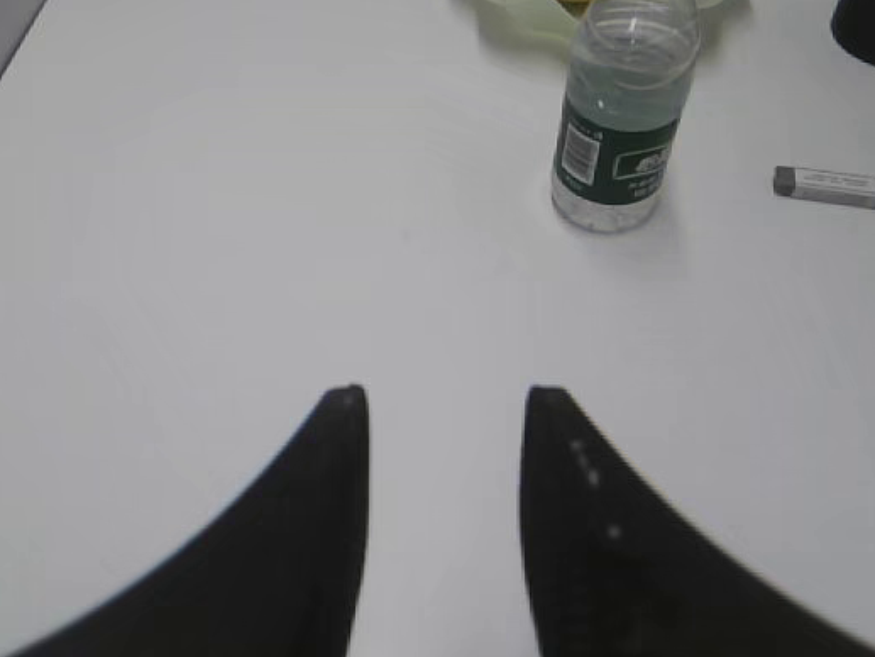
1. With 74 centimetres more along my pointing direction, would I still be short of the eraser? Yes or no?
No
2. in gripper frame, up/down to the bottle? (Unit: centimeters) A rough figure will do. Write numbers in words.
Two centimetres up
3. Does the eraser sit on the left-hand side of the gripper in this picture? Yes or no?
No
